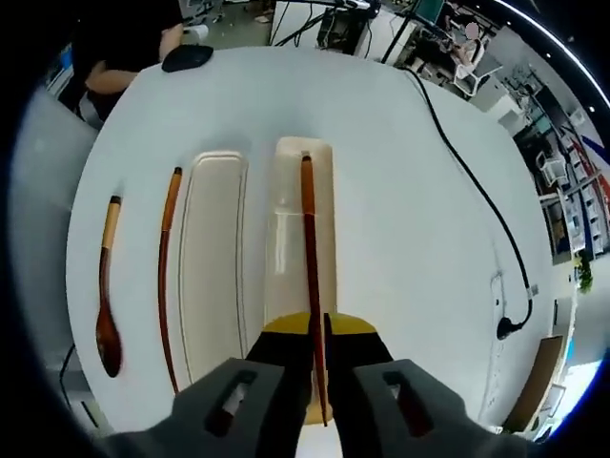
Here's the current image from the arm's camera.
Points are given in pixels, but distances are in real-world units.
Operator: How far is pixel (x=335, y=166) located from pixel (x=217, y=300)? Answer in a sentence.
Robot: In the real scene, pixel (x=335, y=166) and pixel (x=217, y=300) are separated by 164 millimeters, point to point.
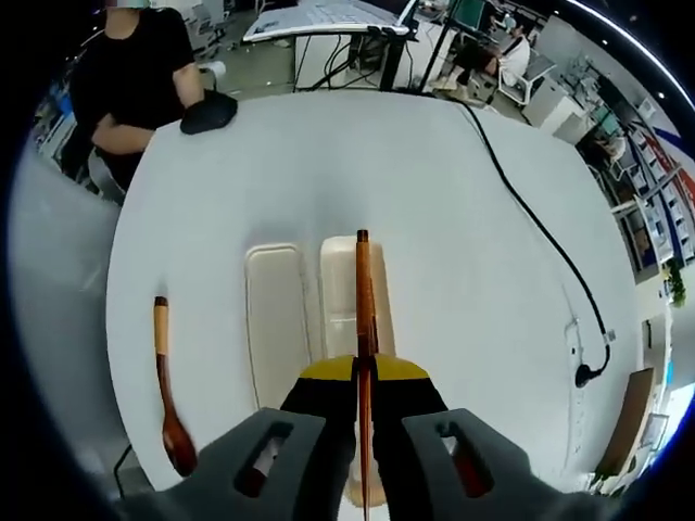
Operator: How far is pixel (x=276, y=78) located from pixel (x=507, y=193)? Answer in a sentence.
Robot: In the real scene, pixel (x=276, y=78) and pixel (x=507, y=193) are separated by 2217 millimeters, point to point.
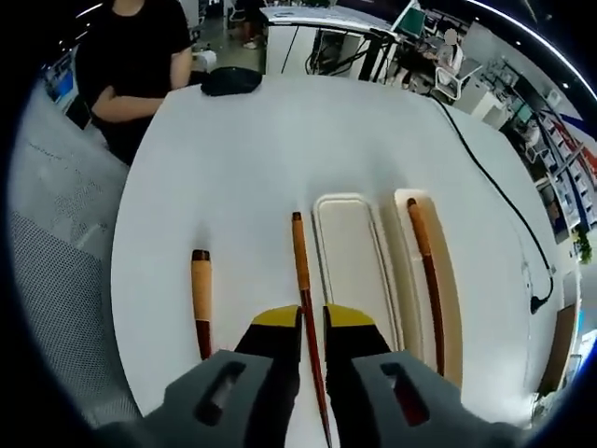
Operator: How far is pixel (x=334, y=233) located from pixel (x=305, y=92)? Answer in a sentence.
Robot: In the real scene, pixel (x=334, y=233) and pixel (x=305, y=92) are separated by 236 millimeters, point to point.
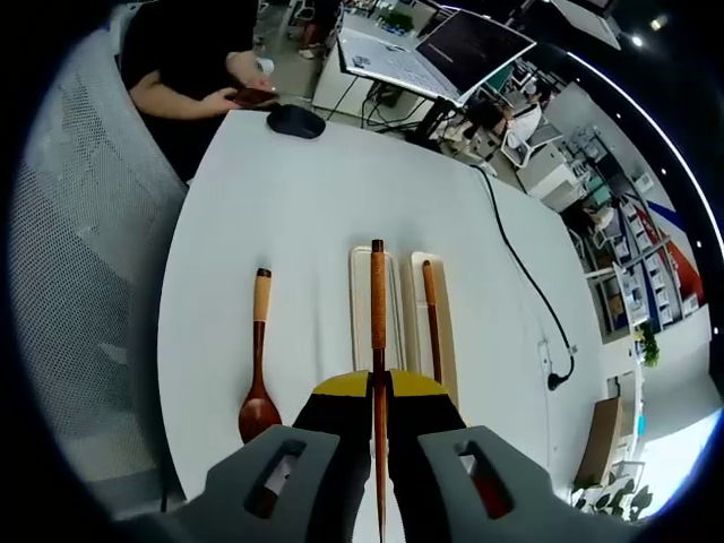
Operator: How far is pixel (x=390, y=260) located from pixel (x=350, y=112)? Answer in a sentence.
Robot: In the real scene, pixel (x=390, y=260) and pixel (x=350, y=112) are separated by 2004 millimeters, point to point.
